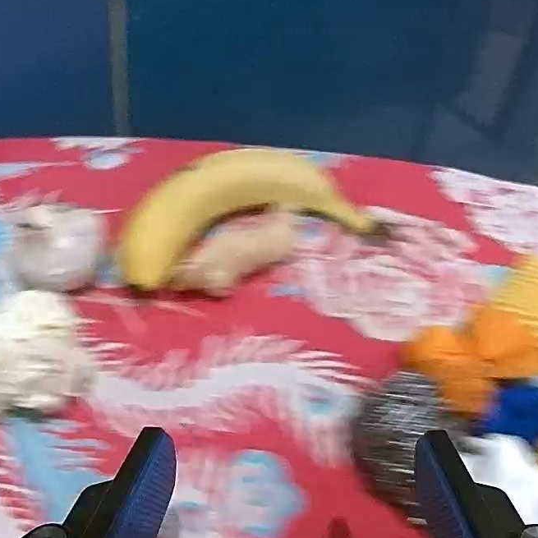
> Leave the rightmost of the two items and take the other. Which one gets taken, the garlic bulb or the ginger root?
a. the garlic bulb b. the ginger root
a
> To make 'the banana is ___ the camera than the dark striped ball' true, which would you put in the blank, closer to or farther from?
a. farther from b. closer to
a
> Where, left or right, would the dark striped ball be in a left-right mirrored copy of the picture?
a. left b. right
a
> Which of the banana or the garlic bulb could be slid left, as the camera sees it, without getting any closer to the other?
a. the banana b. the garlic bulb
b
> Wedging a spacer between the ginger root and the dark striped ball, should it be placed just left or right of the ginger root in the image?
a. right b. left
a
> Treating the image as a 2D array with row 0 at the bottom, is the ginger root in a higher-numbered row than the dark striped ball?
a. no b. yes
b
